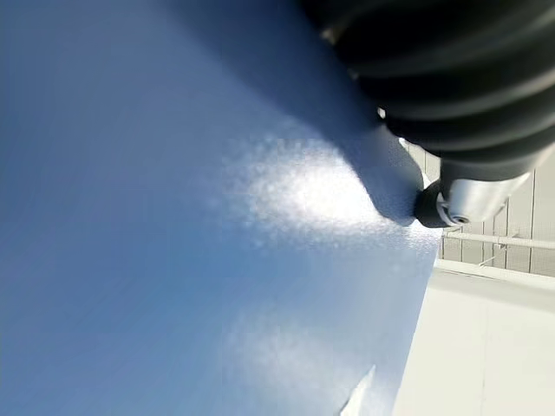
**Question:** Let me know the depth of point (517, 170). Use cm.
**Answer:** 6.3 cm

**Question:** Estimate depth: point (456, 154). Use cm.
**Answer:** 6.7 cm

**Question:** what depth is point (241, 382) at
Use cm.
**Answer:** 5.7 cm

